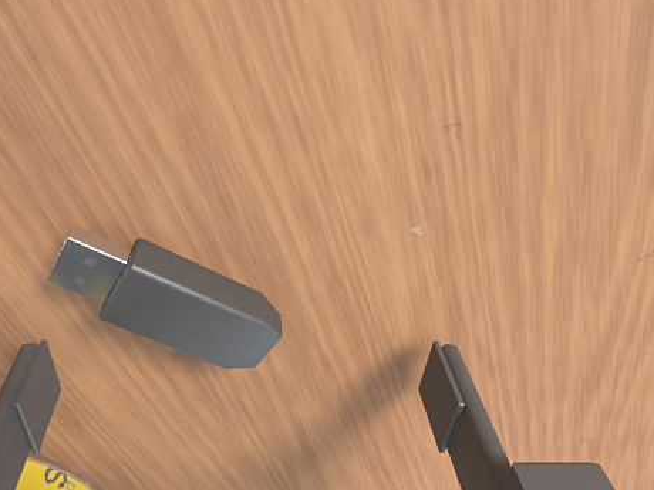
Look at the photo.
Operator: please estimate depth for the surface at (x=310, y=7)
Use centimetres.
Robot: 7.9 centimetres.
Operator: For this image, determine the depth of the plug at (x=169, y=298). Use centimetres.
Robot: 9.6 centimetres.
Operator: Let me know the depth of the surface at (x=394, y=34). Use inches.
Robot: 3.3 inches.
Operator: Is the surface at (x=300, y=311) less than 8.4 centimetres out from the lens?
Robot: No.
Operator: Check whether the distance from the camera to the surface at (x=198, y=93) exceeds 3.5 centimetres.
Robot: Yes.
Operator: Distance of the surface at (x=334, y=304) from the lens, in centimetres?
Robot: 11.5 centimetres.
